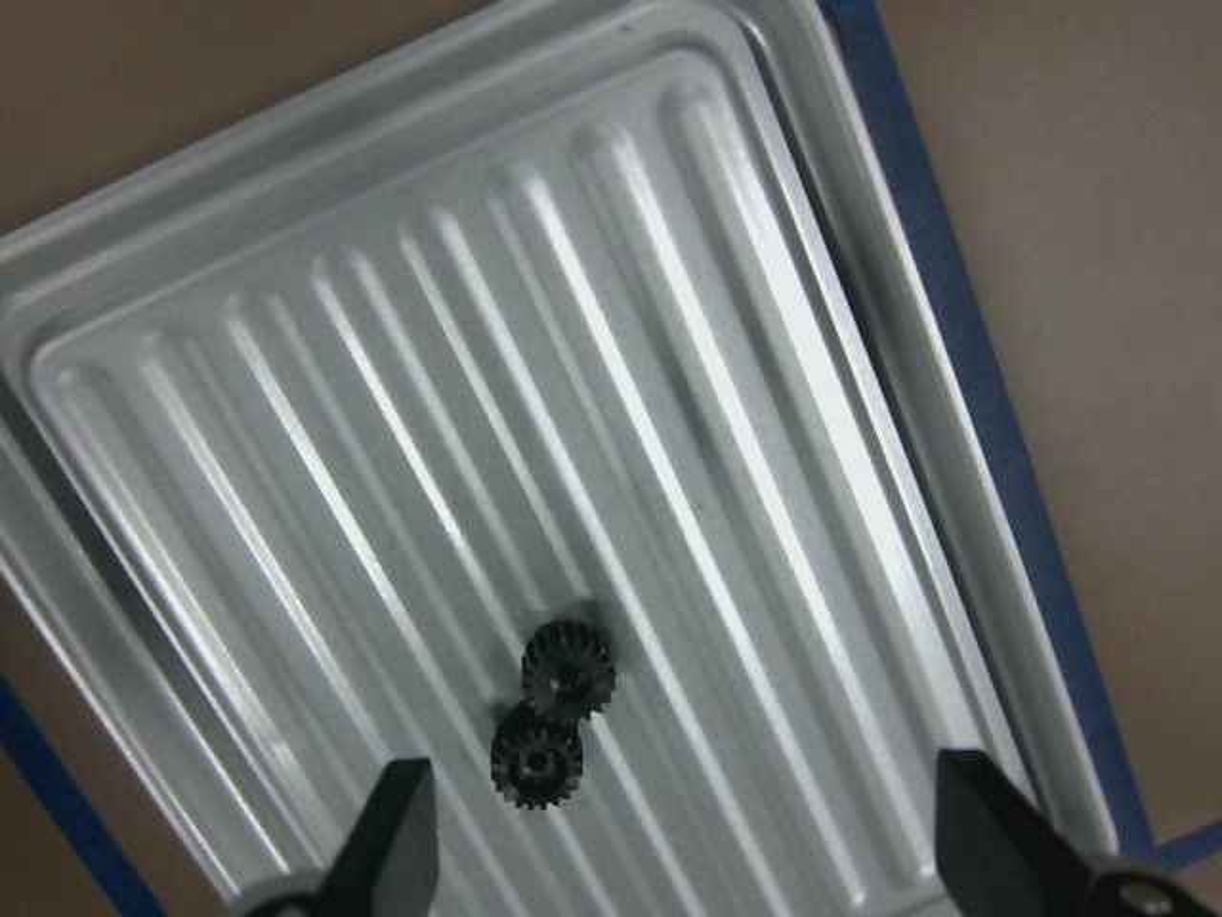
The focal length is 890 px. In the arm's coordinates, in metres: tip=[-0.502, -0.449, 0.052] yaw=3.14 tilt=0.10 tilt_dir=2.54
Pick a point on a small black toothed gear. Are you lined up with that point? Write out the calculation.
Small black toothed gear: pixel (566, 660)
Going straight down, the gripper lands at: (648, 670)
Gap right in the picture ≈ -0.020 m
Gap up in the picture ≈ 0.007 m
Picture right, in the arm's axes = (cos(yaw), sin(yaw)) = (cos(3.14), sin(3.14)) = (-1.000, 0.002)
Picture up, in the arm's axes = (-sin(yaw), cos(yaw)) = (-0.002, -1.000)
Move = gap right · picture right + gap up · picture up = -0.020 · (-1.000, 0.002) + 0.007 · (-0.002, -1.000) = (0.020, -0.007) m
Goal = tip + move = (-0.502, -0.449) + (0.020, -0.007) = (-0.482, -0.456) m
Length of the move = √(0.020² + (-0.007)²) = 0.021 m
Lined up (within 0.02 m)? 0.021 ≥ 0.02, so no
